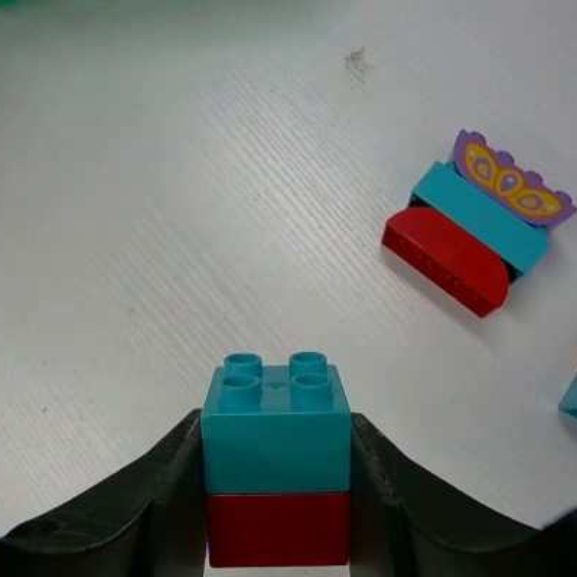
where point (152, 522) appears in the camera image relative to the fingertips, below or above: below
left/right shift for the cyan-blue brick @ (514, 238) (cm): 10 to the right
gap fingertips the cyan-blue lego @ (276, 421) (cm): 3
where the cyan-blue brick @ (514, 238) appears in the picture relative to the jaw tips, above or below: above
